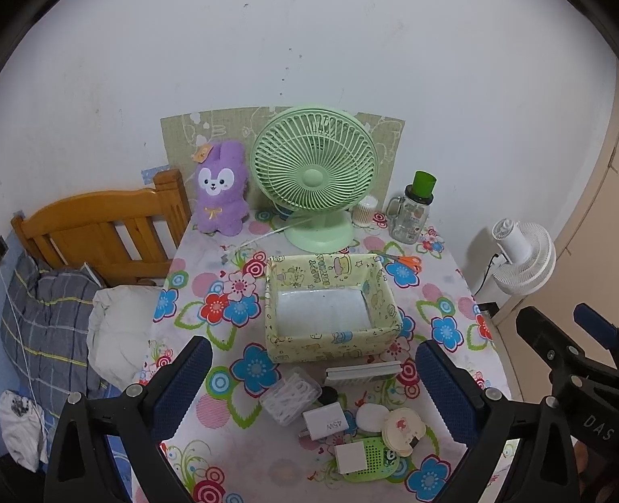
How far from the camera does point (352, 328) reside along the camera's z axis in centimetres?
42.2

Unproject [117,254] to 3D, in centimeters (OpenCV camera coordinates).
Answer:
(-69.1, -0.3, 69.4)

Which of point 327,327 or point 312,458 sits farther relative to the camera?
point 327,327

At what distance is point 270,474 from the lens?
24.2cm

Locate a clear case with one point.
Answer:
(290, 395)

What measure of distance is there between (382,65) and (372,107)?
112 millimetres

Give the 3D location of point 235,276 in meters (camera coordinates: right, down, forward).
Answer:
(-0.155, 0.052, 0.502)

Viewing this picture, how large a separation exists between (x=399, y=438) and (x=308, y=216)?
0.509 m

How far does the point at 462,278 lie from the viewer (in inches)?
21.17

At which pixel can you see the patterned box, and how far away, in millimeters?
(330, 340), 315 millimeters

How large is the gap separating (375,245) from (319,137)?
13.24 inches

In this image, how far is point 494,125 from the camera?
504mm

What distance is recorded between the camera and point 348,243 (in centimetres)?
59.5

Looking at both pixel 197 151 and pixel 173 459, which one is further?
pixel 197 151

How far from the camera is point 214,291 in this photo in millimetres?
472

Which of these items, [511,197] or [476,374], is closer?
[476,374]

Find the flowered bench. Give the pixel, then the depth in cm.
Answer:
[197, 413], 29.8 cm

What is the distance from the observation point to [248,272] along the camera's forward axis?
1.679 ft

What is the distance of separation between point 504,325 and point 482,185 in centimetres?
106.4

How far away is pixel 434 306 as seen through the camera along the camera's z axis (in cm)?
47.5
